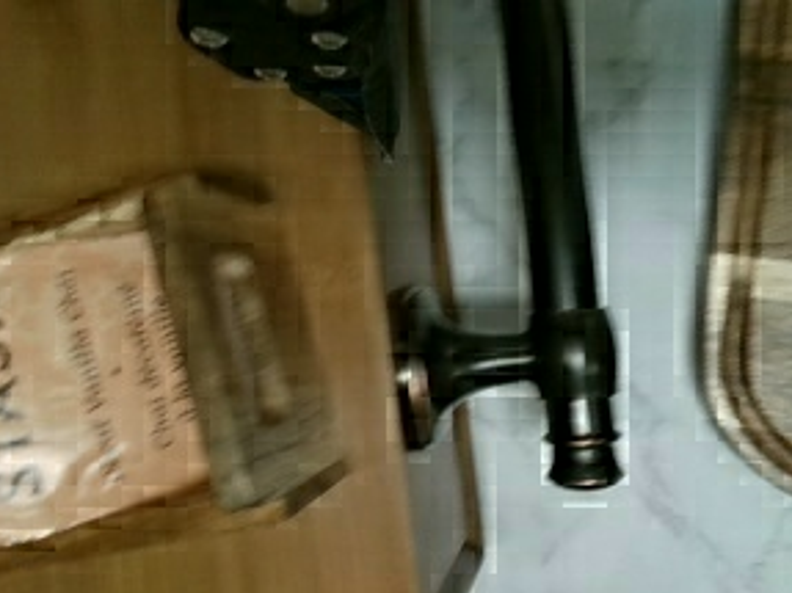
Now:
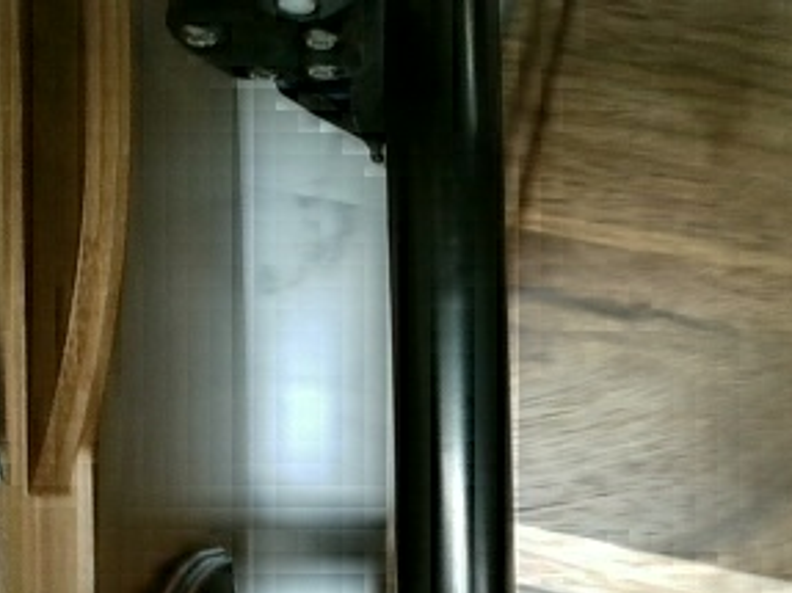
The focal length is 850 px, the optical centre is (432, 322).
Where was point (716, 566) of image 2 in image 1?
out of view
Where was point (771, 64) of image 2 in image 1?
out of view
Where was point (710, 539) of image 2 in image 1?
out of view
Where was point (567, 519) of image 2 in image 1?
out of view
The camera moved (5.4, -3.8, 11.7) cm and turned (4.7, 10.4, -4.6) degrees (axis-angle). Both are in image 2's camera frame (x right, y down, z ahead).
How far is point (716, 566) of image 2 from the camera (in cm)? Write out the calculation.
Match in image 1: out of view, so can't triangulate
Estimated depth ≈ 21.4 cm
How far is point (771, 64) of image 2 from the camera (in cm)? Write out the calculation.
Match in image 1: out of view, so can't triangulate
Estimated depth ≈ 21.8 cm
